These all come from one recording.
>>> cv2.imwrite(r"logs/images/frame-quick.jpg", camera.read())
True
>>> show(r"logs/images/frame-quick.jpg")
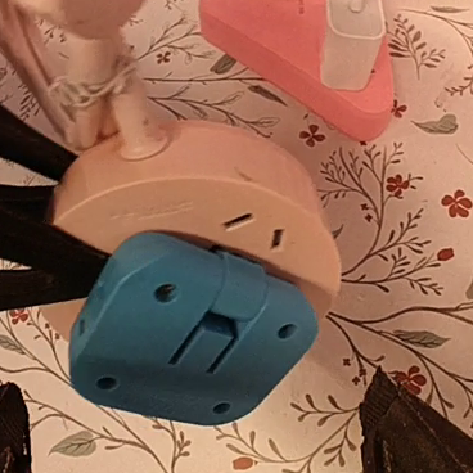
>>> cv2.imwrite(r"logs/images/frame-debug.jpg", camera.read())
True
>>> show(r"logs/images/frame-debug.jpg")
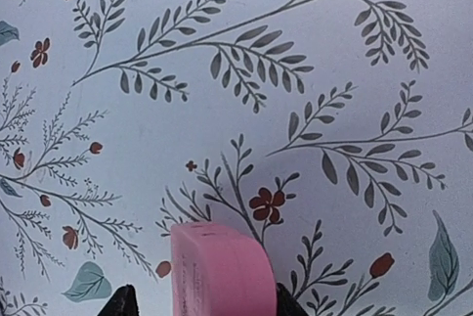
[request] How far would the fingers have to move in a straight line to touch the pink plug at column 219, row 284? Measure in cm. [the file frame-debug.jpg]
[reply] 2.5 centimetres
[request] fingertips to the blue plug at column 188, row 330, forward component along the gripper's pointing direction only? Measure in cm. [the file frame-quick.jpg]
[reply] 2.2 centimetres
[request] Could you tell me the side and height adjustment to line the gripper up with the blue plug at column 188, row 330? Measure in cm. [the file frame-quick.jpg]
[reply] 0.2 centimetres left, then 0.6 centimetres up
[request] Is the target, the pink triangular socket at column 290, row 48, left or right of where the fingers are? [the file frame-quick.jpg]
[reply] right
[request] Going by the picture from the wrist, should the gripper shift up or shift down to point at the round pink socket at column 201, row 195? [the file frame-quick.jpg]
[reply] up
